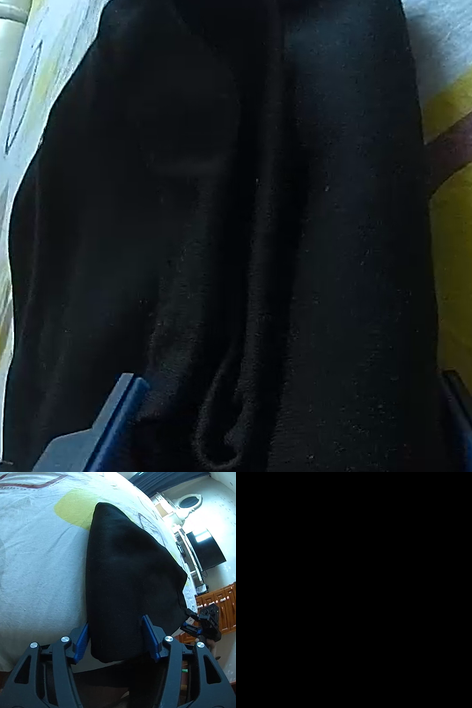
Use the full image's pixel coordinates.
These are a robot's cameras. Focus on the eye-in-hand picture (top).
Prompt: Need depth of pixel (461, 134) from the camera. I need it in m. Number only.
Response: 0.120

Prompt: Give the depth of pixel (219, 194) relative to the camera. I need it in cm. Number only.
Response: 12.6

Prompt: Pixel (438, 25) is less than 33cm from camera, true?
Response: Yes

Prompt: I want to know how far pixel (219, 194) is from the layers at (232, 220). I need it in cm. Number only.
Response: 0.7

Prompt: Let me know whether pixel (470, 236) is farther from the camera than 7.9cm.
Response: Yes

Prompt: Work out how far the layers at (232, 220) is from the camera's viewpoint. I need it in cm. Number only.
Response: 12.5

